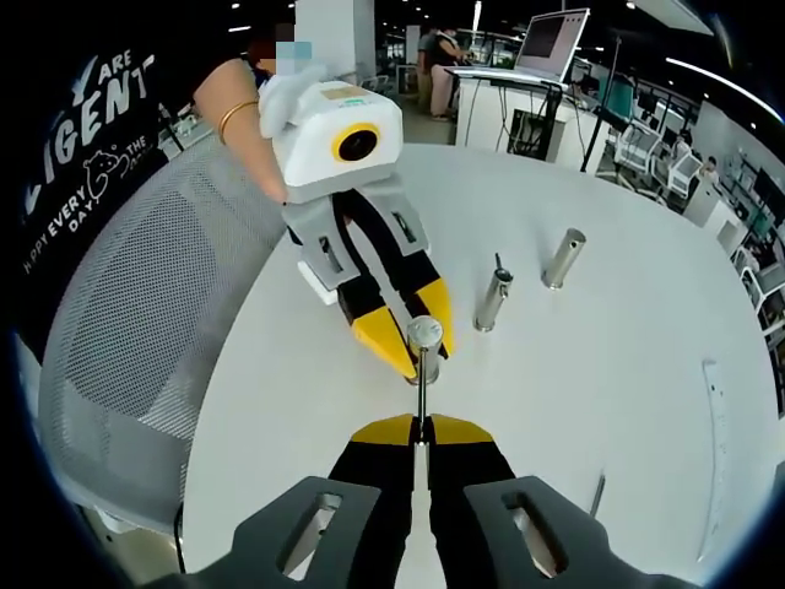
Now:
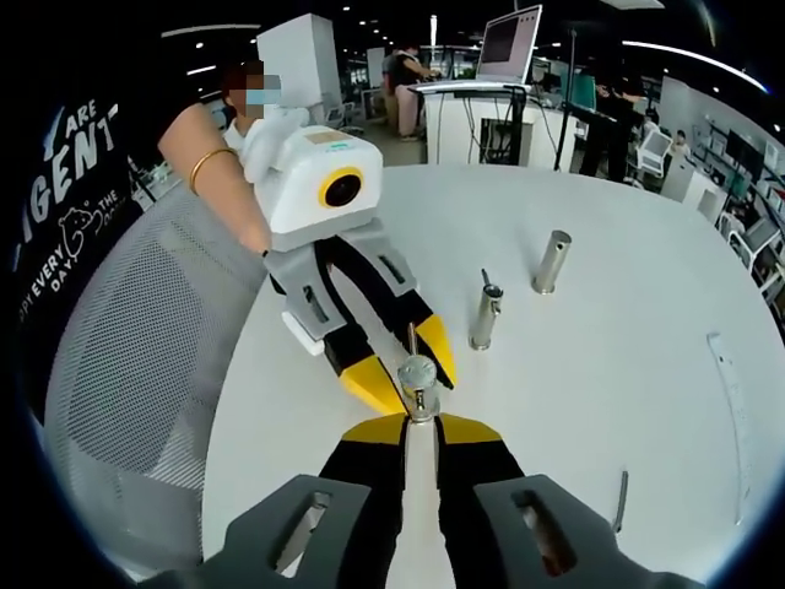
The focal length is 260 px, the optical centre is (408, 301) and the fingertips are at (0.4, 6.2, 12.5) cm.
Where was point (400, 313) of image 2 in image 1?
[407, 273]
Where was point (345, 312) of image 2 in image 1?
[359, 263]
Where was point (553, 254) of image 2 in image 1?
[566, 251]
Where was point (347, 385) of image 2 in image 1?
[357, 335]
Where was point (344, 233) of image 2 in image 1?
[360, 187]
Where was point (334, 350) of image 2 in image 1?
[346, 300]
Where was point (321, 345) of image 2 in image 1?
[335, 294]
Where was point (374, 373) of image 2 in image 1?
[384, 325]
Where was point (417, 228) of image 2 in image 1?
[438, 205]
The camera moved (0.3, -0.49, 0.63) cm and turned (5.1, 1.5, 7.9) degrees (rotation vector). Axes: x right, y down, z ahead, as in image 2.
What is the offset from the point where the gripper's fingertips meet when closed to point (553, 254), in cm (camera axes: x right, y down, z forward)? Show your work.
In image 1: (566, 251)
Lens distortion: too large to triangulate
Depth by eye: about 19.7 cm
Right of the camera: about 12.5 cm
Down from the camera: about -4.0 cm
From the fingertips = (right, down, depth) - fingertips = (12.5, -4.0, 19.7) - (0.4, 6.2, 12.5) = (12.1, -10.2, 7.2) cm
Would the fingertips close on that exact spot? no
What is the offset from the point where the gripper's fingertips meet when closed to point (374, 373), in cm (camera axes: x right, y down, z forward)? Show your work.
In image 1: (384, 325)
Lens distortion: too large to triangulate
Depth by eye: about 13.8 cm
Right of the camera: about -1.8 cm
Down from the camera: about 4.0 cm
From the fingertips = (right, down, depth) - fingertips = (-1.8, 4.0, 13.8) - (0.4, 6.2, 12.5) = (-2.2, -2.2, 1.3) cm
Would the fingertips close on that exact spot? no
